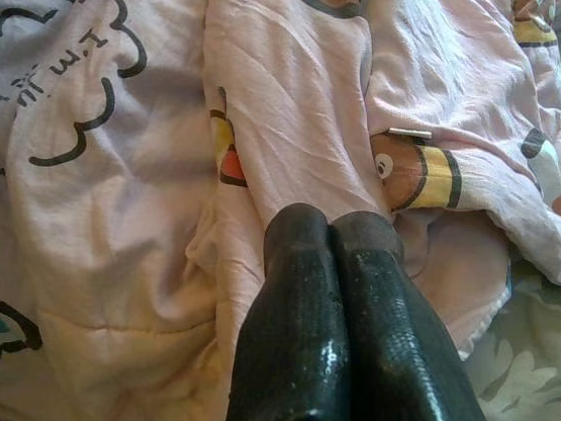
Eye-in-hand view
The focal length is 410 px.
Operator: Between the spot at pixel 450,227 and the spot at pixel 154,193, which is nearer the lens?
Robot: Pretty sure it's the spot at pixel 450,227.
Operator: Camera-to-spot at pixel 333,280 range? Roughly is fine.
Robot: 7 centimeters or so.
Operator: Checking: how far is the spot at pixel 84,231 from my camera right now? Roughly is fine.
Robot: Roughly 22 centimeters from the viewpoint.
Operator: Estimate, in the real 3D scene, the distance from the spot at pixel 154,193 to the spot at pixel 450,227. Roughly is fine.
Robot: About 16 centimeters, straight-line.
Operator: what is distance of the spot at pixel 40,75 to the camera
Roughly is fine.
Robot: It's roughly 24 centimeters from the lens.
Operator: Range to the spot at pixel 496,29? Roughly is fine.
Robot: 27 centimeters.
